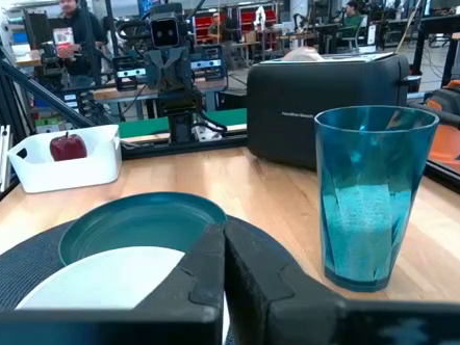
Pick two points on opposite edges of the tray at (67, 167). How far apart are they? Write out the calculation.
Actual size ≈ 19.8 cm
Opposite edges: (13, 166), (120, 152)
Size in the image = √((120 - 13)² + (166 - 152)²) = 108 px
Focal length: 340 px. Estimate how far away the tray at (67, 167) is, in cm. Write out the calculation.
Depth = focal length · actual size / size in the image = 340 · 19.8 / 108 = 62.3 cm
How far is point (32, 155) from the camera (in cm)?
70.1
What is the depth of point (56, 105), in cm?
73.5
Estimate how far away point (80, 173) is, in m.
0.637
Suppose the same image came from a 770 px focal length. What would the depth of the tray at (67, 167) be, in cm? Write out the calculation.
Depth = focal length · actual size / size in the image = 770 · 19.8 / 108 = 141.2 cm
